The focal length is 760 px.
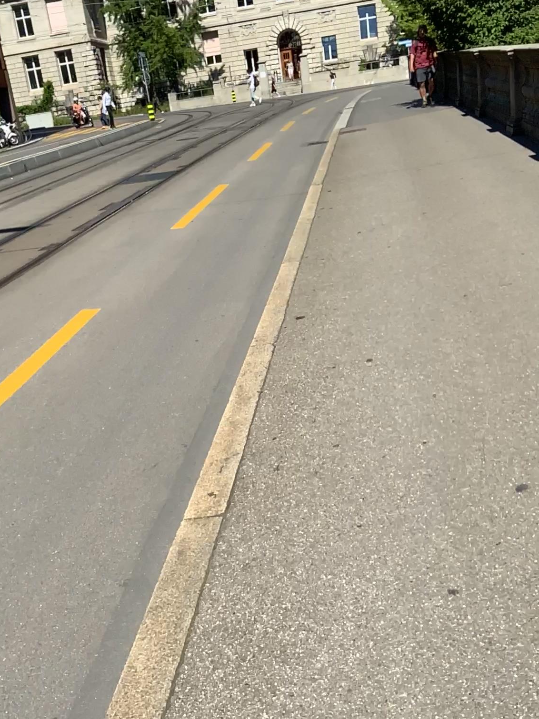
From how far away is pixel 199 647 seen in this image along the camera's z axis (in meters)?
1.97

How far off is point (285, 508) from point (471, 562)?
668mm

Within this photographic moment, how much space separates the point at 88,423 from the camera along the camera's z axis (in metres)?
3.71

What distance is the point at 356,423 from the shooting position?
3.07m

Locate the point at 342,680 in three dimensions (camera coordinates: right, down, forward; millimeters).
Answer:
(175, 767, 1797)

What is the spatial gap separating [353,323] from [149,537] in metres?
1.97

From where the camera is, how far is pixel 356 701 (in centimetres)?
173

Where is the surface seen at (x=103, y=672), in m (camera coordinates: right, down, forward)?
(-0.46, 0.87, 2.07)

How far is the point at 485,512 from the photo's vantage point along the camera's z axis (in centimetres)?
236

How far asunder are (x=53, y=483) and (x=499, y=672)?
2.02 metres

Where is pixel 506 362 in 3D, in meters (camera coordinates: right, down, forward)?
(1.06, 0.01, 3.44)

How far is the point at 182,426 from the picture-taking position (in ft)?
11.6

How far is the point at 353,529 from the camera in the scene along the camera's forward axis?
238cm

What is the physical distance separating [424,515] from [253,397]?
1284 millimetres

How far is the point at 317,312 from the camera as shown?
453cm

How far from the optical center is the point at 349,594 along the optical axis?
2092 mm

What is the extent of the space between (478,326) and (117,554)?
2.22m
